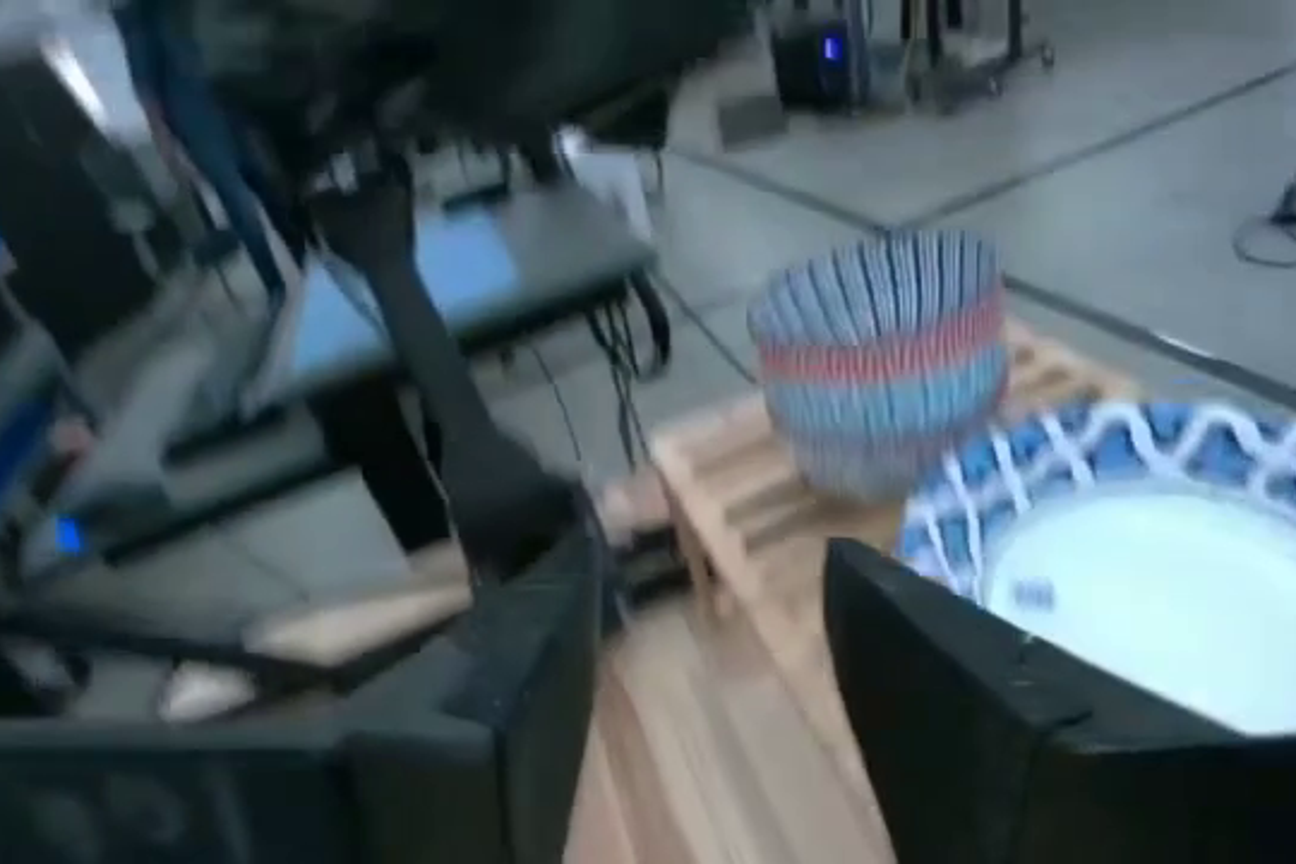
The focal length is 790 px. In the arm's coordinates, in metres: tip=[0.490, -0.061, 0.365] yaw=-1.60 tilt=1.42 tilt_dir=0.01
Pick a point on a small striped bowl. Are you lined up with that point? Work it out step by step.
Small striped bowl: pixel (879, 337)
Where the gripper would land, going straight down: below the picture
Offset right in the picture: about 0.070 m
Offset up in the picture: about 0.218 m
Picture right, in the arm's axes = (cos(yaw), sin(yaw)) = (cos(-1.60), sin(-1.60)) = (-0.029, -1.000)
Picture up, in the arm's axes = (-sin(yaw), cos(yaw)) = (1.000, -0.029)
Move = offset right * picture right + offset up * picture up = 0.070 * (-0.029, -1.000) + 0.218 * (1.000, -0.029) = (0.216, -0.076) m
Goal = tip + move = (0.490, -0.061) + (0.216, -0.076) = (0.706, -0.137) m
Distance to move = sqrt(0.216^2 + (-0.076)^2) = 0.229 m
Lined up (within 0.02 m)? 0.229 >= 0.02, so no
